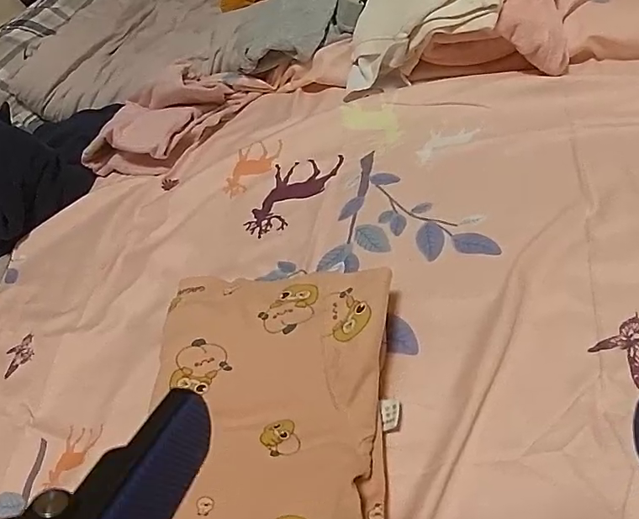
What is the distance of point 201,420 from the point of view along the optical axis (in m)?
0.110

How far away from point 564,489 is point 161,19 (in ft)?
3.621

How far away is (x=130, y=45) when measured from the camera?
927mm

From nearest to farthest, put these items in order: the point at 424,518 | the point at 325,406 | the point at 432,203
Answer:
1. the point at 424,518
2. the point at 325,406
3. the point at 432,203

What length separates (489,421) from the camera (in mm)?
291

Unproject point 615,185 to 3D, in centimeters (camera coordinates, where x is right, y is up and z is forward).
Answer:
(25.8, 6.6, 39.6)

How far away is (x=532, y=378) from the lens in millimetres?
302

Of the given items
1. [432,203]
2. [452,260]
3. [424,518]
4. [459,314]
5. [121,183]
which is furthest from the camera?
[121,183]

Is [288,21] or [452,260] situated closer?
[452,260]

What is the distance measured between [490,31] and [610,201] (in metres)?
0.255

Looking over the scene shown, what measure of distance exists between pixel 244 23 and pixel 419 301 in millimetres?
578

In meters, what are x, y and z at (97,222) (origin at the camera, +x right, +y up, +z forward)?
(-0.283, 0.044, 0.608)

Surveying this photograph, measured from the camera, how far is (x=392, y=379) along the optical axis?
13.18 inches

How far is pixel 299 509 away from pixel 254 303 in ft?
0.537

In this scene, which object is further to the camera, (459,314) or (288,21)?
(288,21)

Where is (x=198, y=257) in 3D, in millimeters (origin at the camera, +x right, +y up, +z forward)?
(-120, 1, 500)

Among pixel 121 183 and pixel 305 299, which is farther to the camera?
pixel 121 183

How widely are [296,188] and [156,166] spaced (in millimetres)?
230

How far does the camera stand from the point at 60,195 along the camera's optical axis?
647 mm

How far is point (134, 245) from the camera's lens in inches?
21.52

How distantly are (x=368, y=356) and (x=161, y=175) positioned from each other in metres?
0.430

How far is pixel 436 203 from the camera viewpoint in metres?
0.451

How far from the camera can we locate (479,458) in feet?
0.903
